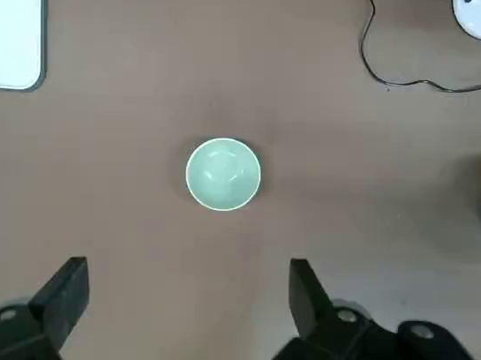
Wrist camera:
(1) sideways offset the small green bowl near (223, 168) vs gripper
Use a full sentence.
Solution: Measured left/right from the fingertips, the small green bowl near (223, 168) sits 2.6 centimetres to the right.
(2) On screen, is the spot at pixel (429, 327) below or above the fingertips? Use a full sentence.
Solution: In the picture, the spot at pixel (429, 327) is below the fingertips.
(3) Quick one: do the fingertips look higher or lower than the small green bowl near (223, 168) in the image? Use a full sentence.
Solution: The fingertips are lower in the image.
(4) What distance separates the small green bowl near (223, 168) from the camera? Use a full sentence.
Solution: The small green bowl near (223, 168) lies at roughly 59.7 centimetres from the camera.
